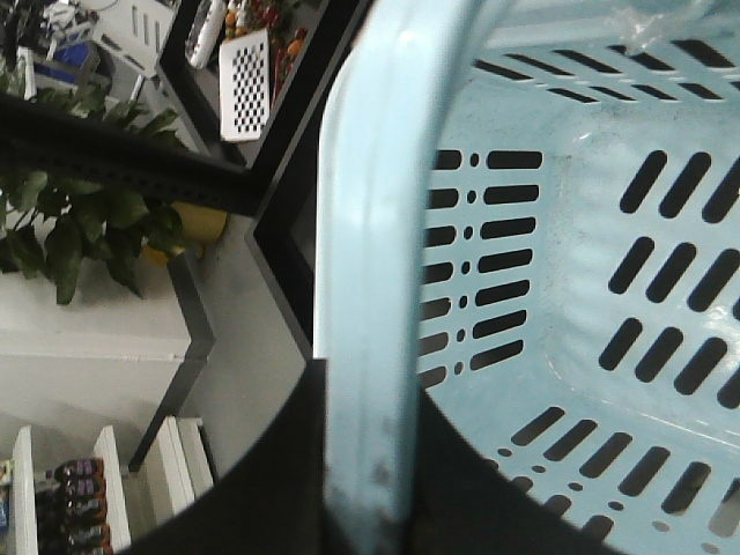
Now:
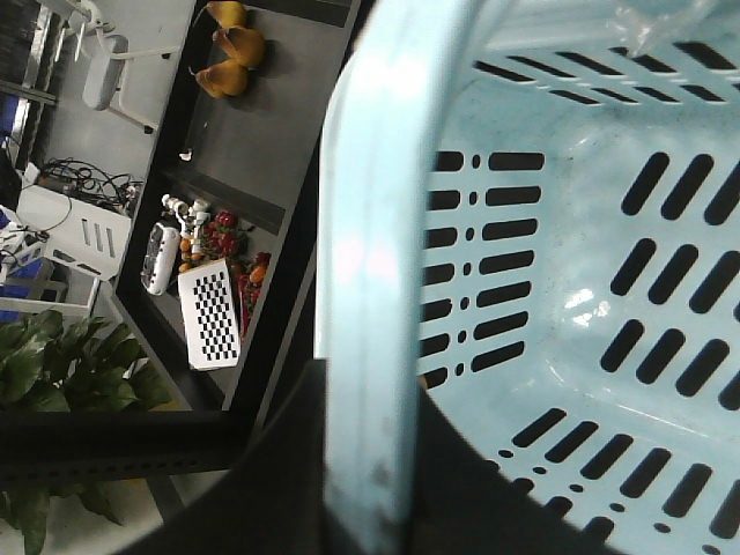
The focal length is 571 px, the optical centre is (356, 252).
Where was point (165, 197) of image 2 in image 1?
out of view
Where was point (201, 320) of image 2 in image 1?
[236, 93]
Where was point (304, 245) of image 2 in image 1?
[345, 19]
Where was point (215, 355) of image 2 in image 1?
[245, 128]
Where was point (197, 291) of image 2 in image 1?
[236, 63]
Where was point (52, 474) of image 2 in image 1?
[92, 170]
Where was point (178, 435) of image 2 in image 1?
[204, 172]
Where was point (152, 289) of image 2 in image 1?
[193, 61]
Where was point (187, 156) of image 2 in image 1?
out of view
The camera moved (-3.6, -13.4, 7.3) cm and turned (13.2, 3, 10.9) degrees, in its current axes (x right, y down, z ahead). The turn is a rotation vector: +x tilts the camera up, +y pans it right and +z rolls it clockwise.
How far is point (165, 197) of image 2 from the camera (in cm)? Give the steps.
Match in image 1: out of view, so can't triangulate
Depth: about 139.6 cm
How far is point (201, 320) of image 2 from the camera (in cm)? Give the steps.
Match in image 1: (236, 93)
Lens distortion: small
Without the rotation = (236, 93) rotated by (-13.2, -3, -10.9) degrees = (194, 254)
Disparity in y = 254 - 320 = -66 px
Pixels from centre = 254 - 252 = 2 px
Depth = (focal length * move down - pixels from centre * move ahead) / disparity = (571 * (-13.4) - 2 * 7.3) / (-66) = (-7651.4 - 14.6) / (-66) = -7666 / (-66) = 116.2 cm
